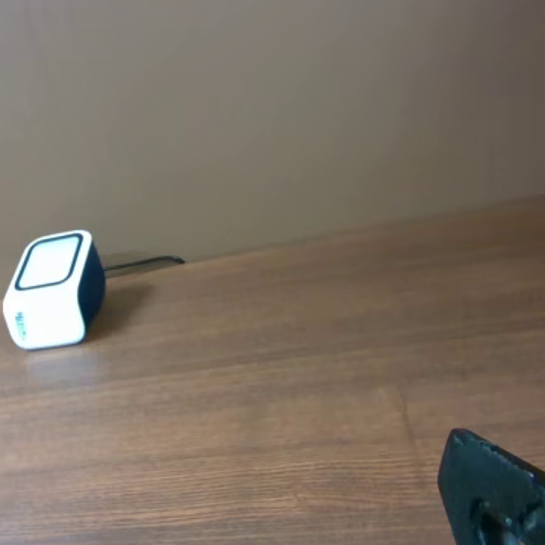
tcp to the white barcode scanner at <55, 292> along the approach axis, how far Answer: 38.2 cm
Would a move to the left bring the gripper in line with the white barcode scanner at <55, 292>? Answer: Yes
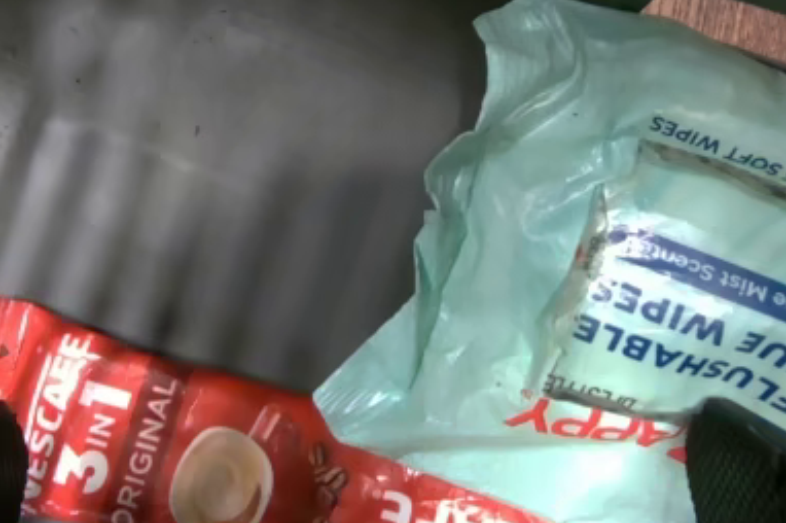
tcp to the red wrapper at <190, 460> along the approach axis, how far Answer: 1.3 cm
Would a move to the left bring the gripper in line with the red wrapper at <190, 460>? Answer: Yes
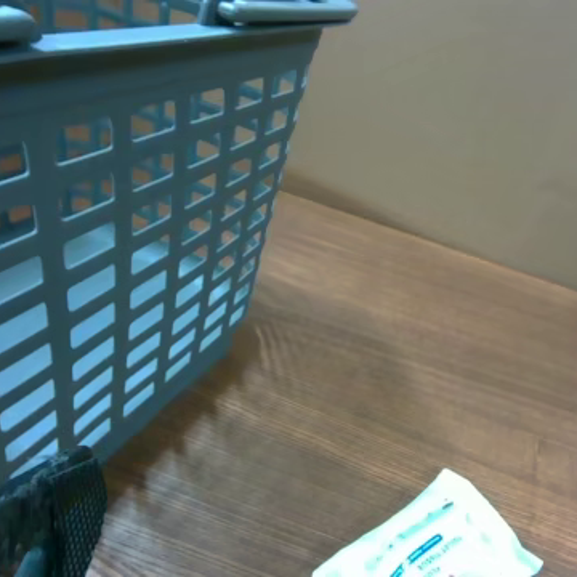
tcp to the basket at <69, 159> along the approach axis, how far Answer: 12.6 cm
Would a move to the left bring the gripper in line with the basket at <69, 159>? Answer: Yes
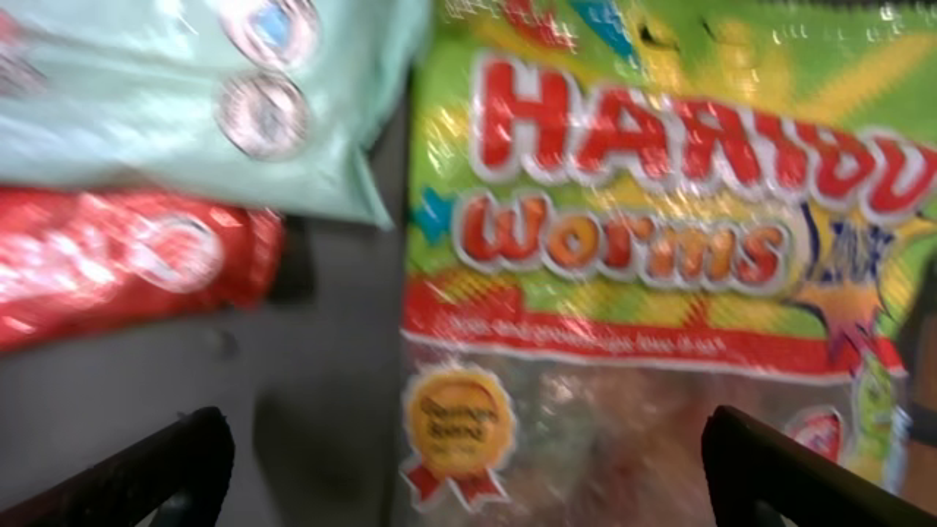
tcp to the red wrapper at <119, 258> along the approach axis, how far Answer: 0.7 cm
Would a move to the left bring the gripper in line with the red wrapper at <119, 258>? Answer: Yes
